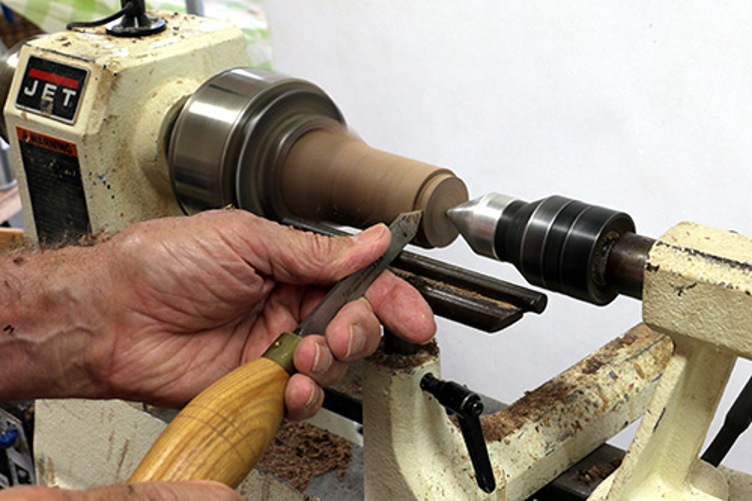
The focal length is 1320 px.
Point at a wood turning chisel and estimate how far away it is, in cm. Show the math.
Location: (253, 394)
Opposite edges: (169, 479), (418, 211)
Size in the image = √((418 - 169)² + (479 - 211)²) = 366 px
Actual size ≈ 17.0 cm
Distance from the camera = focal length · actual size / size in the image = 1320 · 17.0 / 366 = 61.3 cm
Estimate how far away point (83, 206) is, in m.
0.84
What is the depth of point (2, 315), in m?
0.74
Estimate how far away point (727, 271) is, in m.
0.61
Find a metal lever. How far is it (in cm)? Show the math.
Location: (466, 422)
Opposite edges: (430, 373), (495, 488)
Size in the image = √((495 - 430)² + (488 - 373)²) = 132 px
Actual size ≈ 6.9 cm
Distance from the camera = focal length · actual size / size in the image = 1320 · 6.9 / 132 = 69.0 cm
